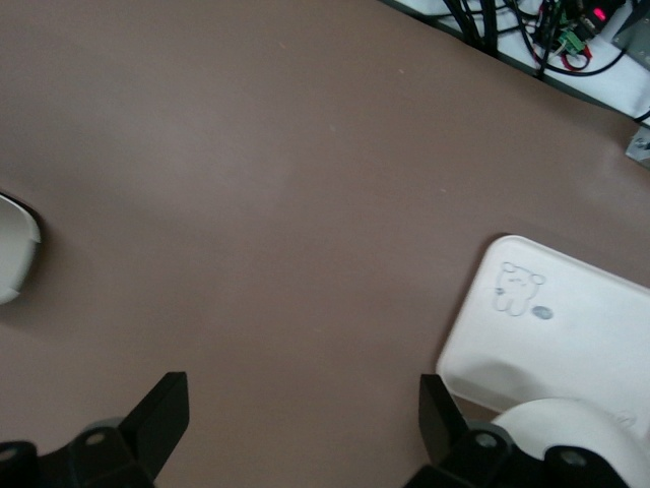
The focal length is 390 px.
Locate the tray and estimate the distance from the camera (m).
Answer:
[568, 325], 0.509 m

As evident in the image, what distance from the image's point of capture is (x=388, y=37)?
49.0 centimetres

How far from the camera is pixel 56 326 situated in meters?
0.509

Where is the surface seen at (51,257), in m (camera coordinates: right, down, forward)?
(-0.357, 0.012, 0.504)

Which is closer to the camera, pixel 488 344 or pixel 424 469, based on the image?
pixel 424 469

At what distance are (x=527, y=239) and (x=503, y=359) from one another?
0.159 metres

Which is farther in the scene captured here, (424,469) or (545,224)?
(545,224)

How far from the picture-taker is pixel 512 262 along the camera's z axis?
1.653 feet

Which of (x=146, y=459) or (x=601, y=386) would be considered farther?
(x=601, y=386)

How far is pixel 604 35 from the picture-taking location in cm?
48.1

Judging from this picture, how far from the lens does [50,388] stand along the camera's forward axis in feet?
1.683

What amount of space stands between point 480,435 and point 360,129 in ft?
1.439

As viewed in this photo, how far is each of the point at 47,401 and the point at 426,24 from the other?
0.689 meters

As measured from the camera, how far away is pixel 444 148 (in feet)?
1.635

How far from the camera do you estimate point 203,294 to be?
50.7 centimetres

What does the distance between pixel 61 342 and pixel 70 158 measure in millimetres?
238

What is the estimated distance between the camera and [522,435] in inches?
17.87

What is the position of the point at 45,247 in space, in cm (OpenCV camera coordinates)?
(-36.5, -0.1, 50.3)
